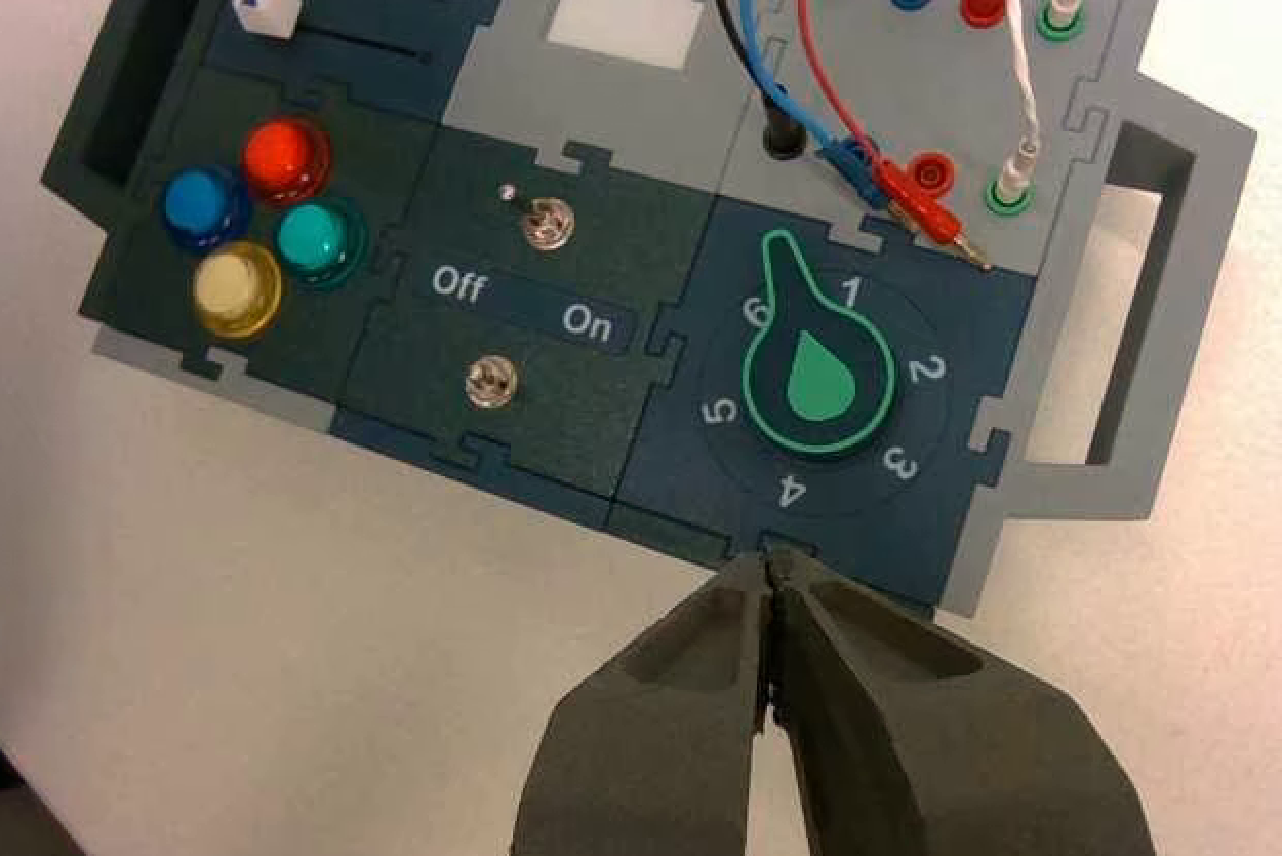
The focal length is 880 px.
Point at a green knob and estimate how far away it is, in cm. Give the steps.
Pixel: (815, 370)
Edges: (753, 335), (892, 358)
Size in the image = √((892 − 753)² + (358 − 335)²) = 141 px
Physical size ≈ 3.8 cm
Depth = focal length × physical size ÷ size in the image = 880 × 3.8 ÷ 141 = 23.7 cm
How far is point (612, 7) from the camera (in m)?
0.28
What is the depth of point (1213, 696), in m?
0.30
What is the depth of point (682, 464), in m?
0.26
